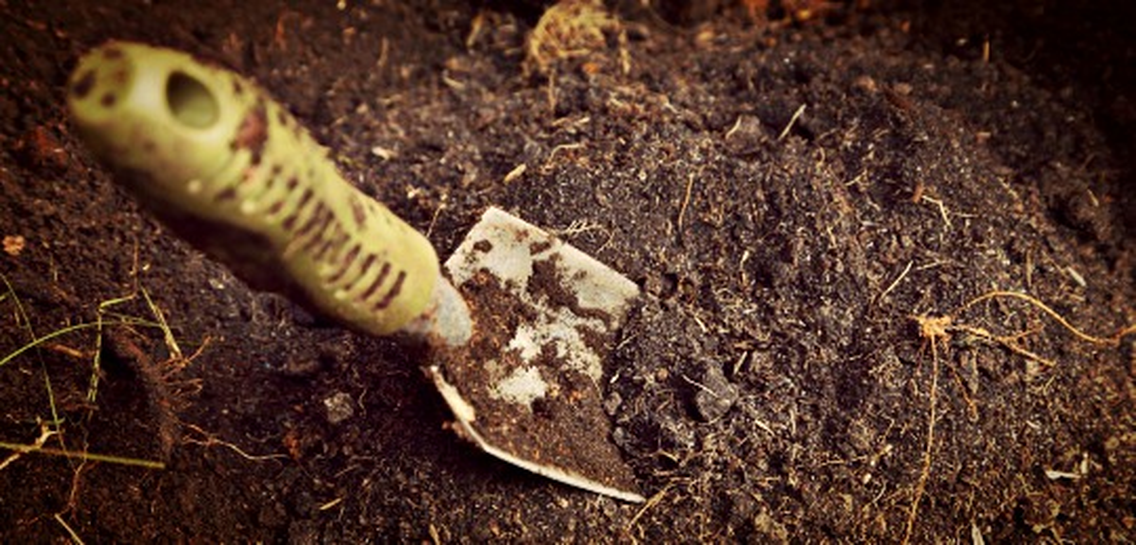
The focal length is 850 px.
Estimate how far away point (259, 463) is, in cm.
32.8
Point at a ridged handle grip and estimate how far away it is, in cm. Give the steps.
Location: (253, 186)
Endpoints: (80, 64), (430, 316)
Size in the image = sqrt((430 - 80)^2 + (316 - 64)^2) = 431 px
Physical size ≈ 9.9 cm
Distance = focal length * physical size / size in the image = 850 * 9.9 / 431 = 19.5 cm
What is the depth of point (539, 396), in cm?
32.0
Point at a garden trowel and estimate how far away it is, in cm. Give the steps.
Location: (371, 257)
Endpoints: (76, 68), (640, 497)
Size in the image = sqrt((640 - 76)^2 + (497 - 68)^2) = 709 px
Physical size ≈ 19.6 cm
Distance = focal length * physical size / size in the image = 850 * 19.6 / 709 = 23.5 cm
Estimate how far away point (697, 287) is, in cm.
33.6
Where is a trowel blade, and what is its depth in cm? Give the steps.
Location: (537, 354)
Endpoints: (501, 211), (566, 482)
Size in the image = sqrt((566 - 501)^2 + (482 - 211)^2) = 279 px
Physical size ≈ 10.7 cm
Distance = focal length * physical size / size in the image = 850 * 10.7 / 279 = 32.6 cm
